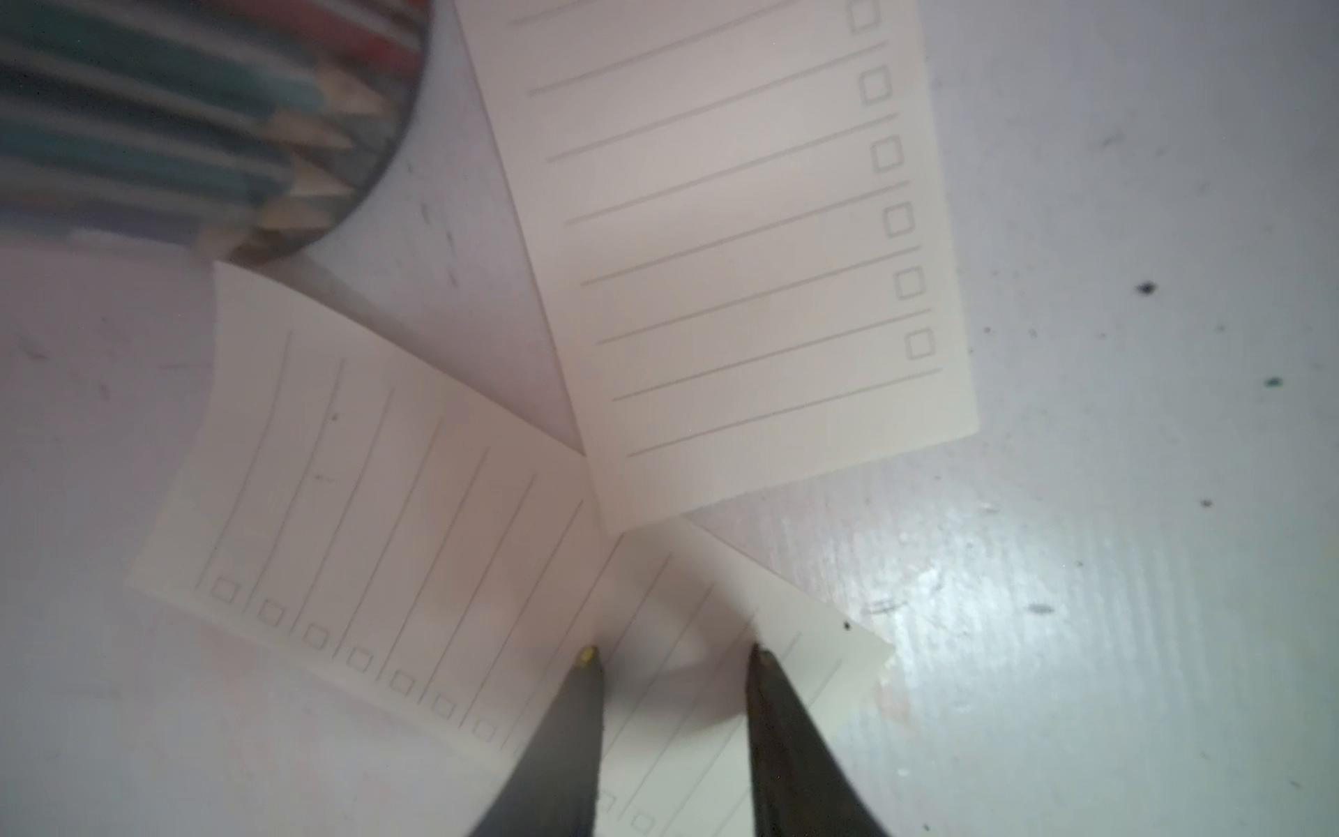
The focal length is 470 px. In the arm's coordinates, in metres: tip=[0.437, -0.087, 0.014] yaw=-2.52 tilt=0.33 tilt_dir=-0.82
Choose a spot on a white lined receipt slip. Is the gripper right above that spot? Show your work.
White lined receipt slip: at (718, 134)
Going straight down, the gripper lands at: (673, 674)
Error right in the picture ≈ 0.008 m
Error up in the picture ≈ 0.095 m
Picture right, in the arm's axes = (cos(yaw), sin(yaw)) = (cos(-2.52), sin(-2.52)) = (-0.813, -0.582)
Picture up, in the arm's axes = (-sin(yaw), cos(yaw)) = (0.582, -0.813)
Move = error right * picture right + error up * picture up = 0.008 * (-0.813, -0.582) + 0.095 * (0.582, -0.813) = (0.049, -0.082) m
Goal = tip + move = (0.437, -0.087) + (0.049, -0.082) = (0.486, -0.169) m
Length of the move = sqrt(0.049^2 + (-0.082)^2) = 0.096 m
Lined up (within 0.02 m)? 0.096 >= 0.02, so no
